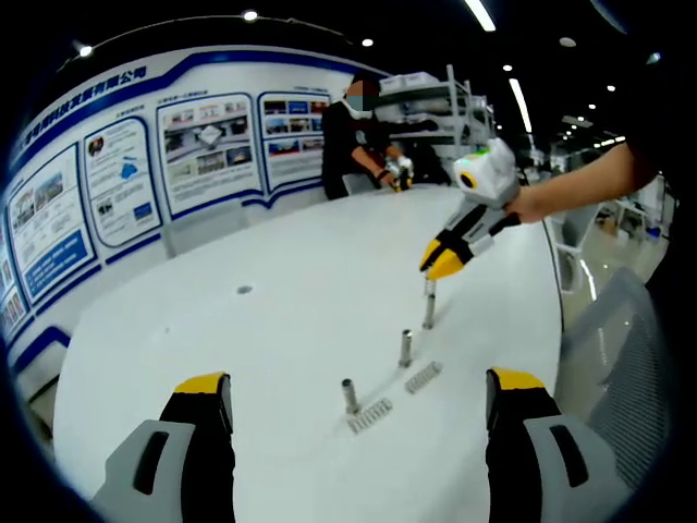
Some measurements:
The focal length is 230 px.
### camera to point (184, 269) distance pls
Approximately 0.649 metres.

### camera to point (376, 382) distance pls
Approximately 0.262 metres.

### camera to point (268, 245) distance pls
Approximately 0.750 metres.

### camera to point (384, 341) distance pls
Approximately 0.327 metres.

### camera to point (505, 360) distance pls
Approximately 0.254 metres.

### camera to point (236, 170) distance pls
Approximately 1.840 metres.

